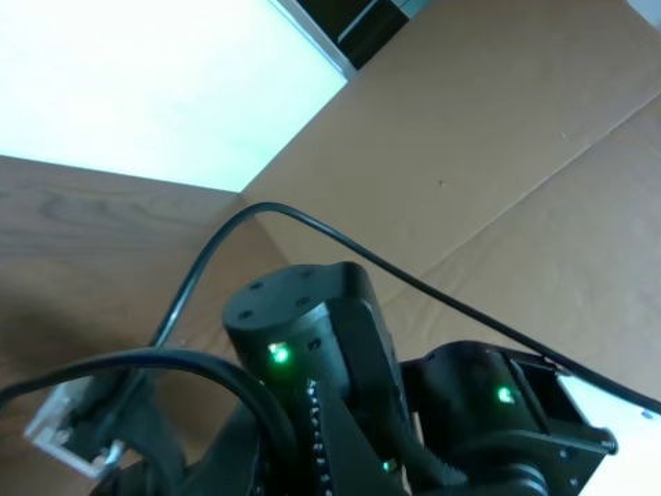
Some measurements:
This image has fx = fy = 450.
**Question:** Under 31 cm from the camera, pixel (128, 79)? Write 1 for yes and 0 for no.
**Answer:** 0

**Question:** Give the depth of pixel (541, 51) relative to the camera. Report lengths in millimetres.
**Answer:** Depth: 831 mm.

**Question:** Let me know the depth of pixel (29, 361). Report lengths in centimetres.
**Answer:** Roughly 38.3 cm.

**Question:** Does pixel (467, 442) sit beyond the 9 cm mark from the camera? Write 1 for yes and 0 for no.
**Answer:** 1

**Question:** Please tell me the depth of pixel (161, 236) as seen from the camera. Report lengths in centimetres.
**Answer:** Somewhere near 68.3 cm.

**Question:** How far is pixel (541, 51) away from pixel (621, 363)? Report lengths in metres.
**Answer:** They're about 0.561 m apart.

